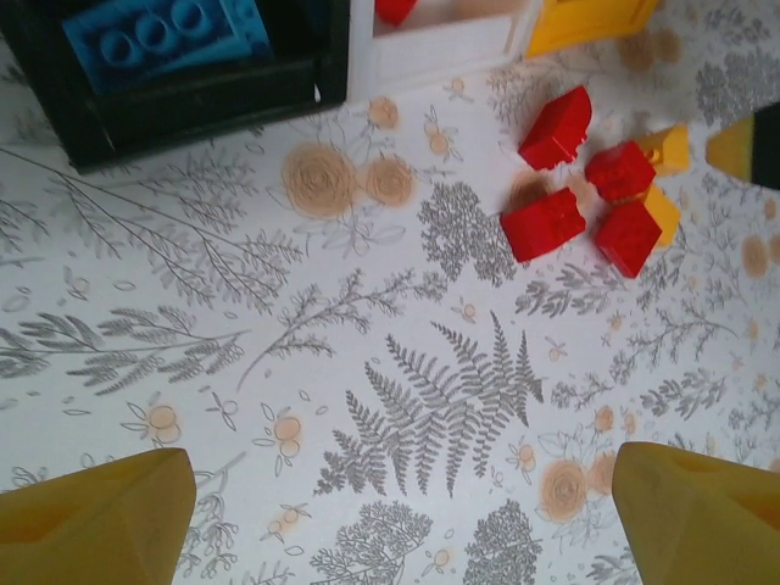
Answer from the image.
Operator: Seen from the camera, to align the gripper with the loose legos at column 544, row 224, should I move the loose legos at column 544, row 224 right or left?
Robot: left
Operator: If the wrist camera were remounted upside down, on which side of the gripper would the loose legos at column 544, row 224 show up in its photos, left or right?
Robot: left
